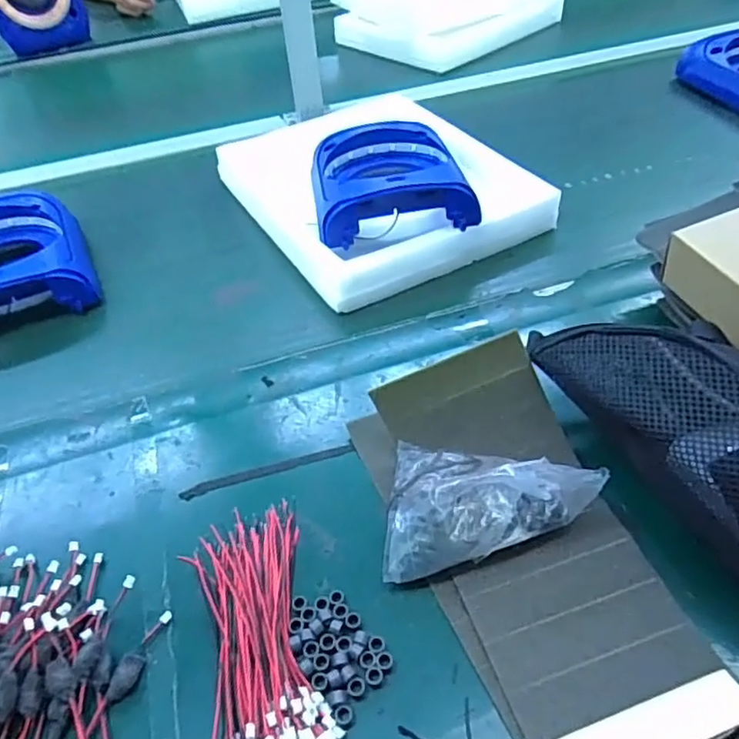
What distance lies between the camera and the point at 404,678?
0.364m

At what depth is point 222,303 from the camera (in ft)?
2.123

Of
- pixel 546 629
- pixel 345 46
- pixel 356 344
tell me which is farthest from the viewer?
pixel 345 46

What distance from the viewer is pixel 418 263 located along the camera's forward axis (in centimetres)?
62.7

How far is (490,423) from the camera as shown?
46.8cm

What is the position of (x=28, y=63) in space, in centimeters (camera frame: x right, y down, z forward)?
(-61.9, -55.6, 111.6)

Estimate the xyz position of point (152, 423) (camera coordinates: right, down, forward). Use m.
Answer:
(-0.187, 0.047, 0.530)

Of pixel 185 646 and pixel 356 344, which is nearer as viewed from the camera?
pixel 185 646

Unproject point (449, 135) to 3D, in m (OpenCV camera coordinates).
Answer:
(0.102, -0.301, 0.789)

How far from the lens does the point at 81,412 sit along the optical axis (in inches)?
21.30

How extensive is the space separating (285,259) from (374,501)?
1.120 feet

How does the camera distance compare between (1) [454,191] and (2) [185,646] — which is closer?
(2) [185,646]

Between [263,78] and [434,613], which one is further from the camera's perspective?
[263,78]

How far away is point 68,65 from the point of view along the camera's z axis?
1153 millimetres

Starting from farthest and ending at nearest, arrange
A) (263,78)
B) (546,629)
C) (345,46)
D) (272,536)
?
1. (263,78)
2. (345,46)
3. (272,536)
4. (546,629)

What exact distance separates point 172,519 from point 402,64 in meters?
0.918

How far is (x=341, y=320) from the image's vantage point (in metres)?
0.612

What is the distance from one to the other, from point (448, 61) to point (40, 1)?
0.736 meters

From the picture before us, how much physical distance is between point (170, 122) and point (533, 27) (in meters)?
0.739

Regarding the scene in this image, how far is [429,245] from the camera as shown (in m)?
0.623

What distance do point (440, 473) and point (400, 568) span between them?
0.216 ft

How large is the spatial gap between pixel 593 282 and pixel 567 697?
394 mm

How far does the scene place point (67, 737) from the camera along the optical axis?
0.352 meters
